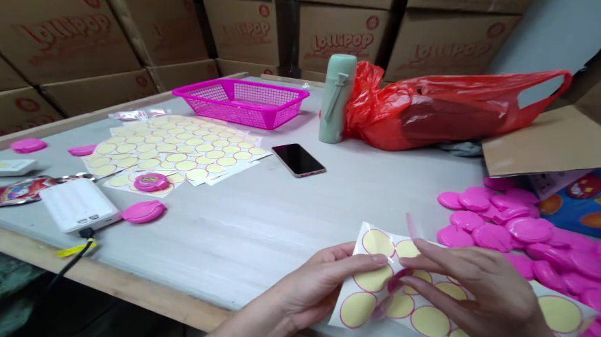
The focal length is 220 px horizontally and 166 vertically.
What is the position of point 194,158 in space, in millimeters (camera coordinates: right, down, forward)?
(-231, -27, 506)

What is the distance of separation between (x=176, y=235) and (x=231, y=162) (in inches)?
9.15

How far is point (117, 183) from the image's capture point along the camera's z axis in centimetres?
44.3

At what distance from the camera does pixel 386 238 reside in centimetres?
22.4

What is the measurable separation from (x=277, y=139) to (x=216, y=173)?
21.9cm

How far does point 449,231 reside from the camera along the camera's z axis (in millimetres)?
322

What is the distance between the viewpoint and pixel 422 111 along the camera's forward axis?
20.00 inches

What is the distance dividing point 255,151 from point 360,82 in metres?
0.357

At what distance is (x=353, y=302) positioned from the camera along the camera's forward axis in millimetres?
171

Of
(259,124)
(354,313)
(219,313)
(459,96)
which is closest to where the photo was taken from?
(354,313)

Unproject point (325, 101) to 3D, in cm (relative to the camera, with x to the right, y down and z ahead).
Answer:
(6.0, -20.2, 53.2)

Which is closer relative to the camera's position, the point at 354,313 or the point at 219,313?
the point at 354,313

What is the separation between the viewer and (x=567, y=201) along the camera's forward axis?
13.05 inches

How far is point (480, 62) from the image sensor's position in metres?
1.106

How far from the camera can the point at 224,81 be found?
2.793 ft

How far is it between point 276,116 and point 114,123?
0.449m

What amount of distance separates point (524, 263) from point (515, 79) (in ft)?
1.479

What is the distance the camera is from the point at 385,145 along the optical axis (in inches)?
22.11

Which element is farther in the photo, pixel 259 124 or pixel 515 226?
pixel 259 124

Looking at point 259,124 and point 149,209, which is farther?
point 259,124

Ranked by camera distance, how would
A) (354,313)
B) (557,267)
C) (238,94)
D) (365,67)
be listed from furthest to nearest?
(238,94), (365,67), (557,267), (354,313)

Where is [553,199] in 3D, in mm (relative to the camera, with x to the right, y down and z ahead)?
(479, 77, 364)

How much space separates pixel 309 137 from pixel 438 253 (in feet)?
1.742
